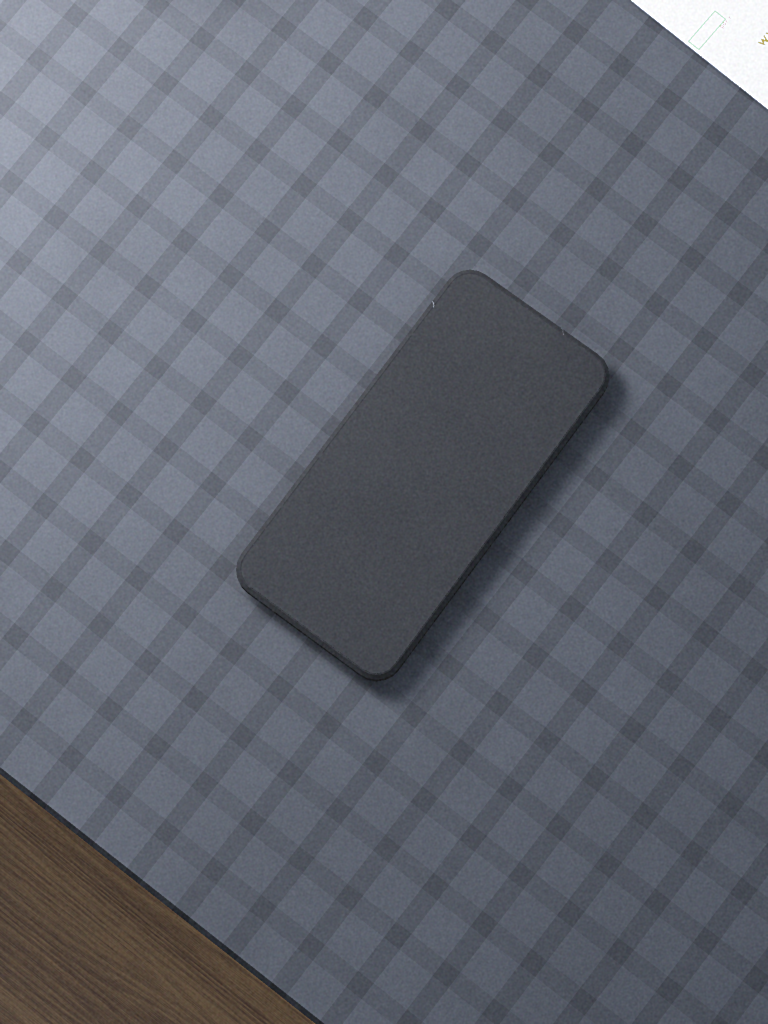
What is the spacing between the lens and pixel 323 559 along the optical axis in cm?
103.7

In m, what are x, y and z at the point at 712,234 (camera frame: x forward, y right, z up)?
(1.065, 0.121, 0.102)

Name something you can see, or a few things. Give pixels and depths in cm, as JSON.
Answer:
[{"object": "phone", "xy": [422, 475], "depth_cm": 104.2}]

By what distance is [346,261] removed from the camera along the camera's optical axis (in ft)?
3.494

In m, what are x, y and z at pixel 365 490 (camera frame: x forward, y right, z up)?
(1.041, -0.007, 0.008)

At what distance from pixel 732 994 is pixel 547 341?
0.795 feet

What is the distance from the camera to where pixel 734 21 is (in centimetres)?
107.9

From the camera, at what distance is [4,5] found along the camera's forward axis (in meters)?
1.085

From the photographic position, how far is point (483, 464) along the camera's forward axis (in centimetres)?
104.2

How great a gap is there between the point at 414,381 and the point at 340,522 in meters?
0.058

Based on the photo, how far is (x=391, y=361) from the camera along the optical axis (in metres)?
1.050

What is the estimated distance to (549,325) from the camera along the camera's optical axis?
105.1 centimetres

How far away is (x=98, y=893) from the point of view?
1.743m

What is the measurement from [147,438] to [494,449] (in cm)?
12.7

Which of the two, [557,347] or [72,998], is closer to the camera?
[557,347]

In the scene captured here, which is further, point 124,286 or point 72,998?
point 72,998

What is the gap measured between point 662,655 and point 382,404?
0.136 m
